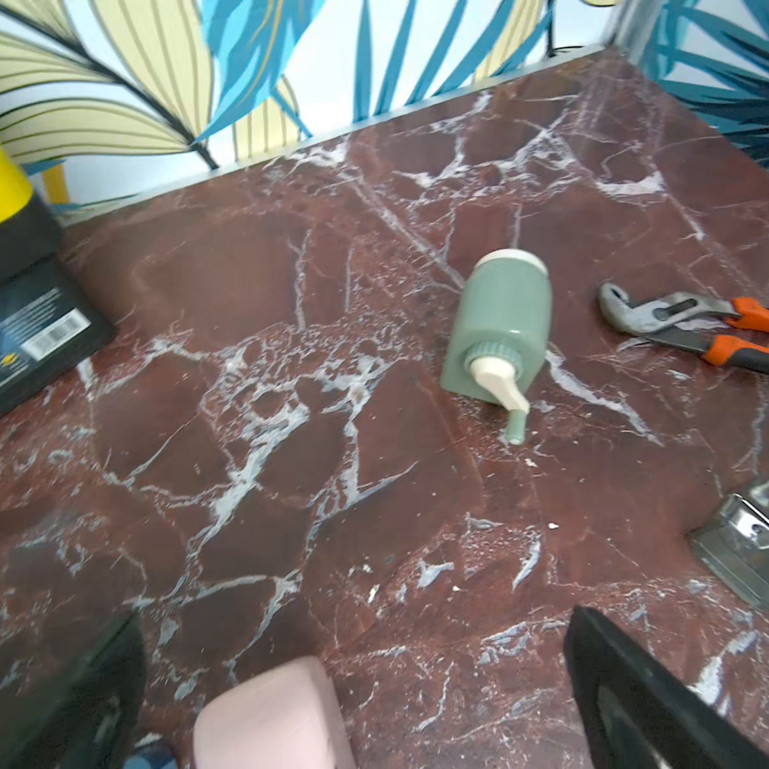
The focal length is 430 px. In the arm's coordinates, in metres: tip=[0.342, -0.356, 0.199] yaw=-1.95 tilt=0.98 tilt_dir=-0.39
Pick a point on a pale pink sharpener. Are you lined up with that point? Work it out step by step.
Pale pink sharpener: pixel (267, 711)
Spot straight below the gripper: (354, 635)
Gap right in the image ~ -0.037 m
Gap up in the image ~ -0.027 m
Image right, in the arm's axes = (cos(yaw), sin(yaw)) = (cos(-1.95), sin(-1.95)) = (-0.370, -0.929)
Image up, in the arm's axes = (-sin(yaw), cos(yaw)) = (0.929, -0.370)
Move = gap right * image right + gap up * image up = -0.037 * (-0.370, -0.929) + (-0.027) * (0.929, -0.370) = (-0.011, 0.044) m
Goal = tip + move = (0.342, -0.356) + (-0.011, 0.044) = (0.331, -0.312) m
Distance to move = sqrt((-0.011)**2 + 0.044**2) = 0.045 m
Lined up (within 0.02 m)? 0.045 >= 0.02, so no
